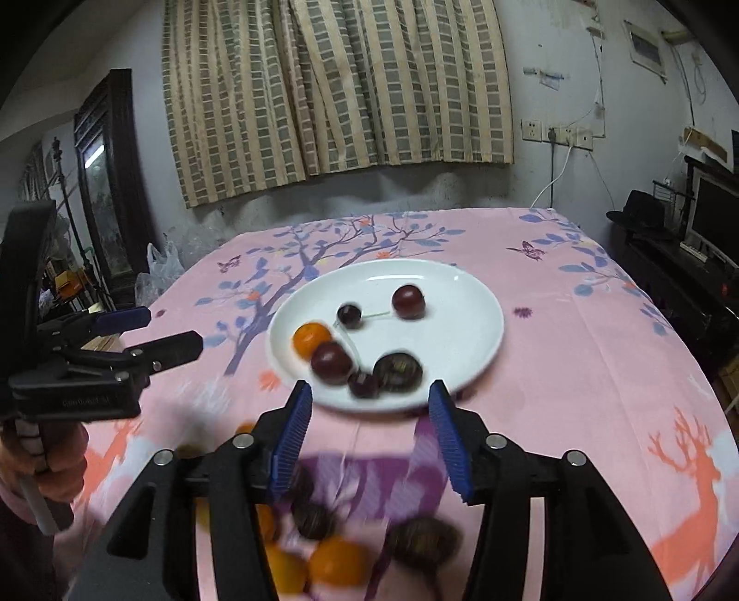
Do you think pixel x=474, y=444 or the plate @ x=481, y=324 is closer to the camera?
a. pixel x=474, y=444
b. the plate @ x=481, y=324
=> a
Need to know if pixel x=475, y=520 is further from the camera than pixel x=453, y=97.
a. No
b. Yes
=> a
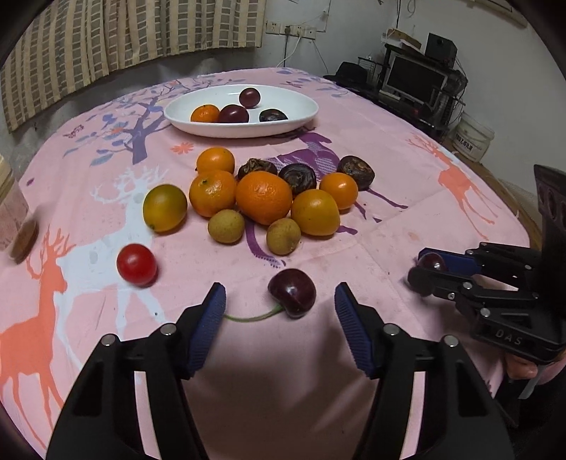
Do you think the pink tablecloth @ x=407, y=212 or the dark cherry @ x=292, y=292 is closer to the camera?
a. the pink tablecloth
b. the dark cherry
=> b
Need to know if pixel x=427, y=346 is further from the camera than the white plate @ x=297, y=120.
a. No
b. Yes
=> a
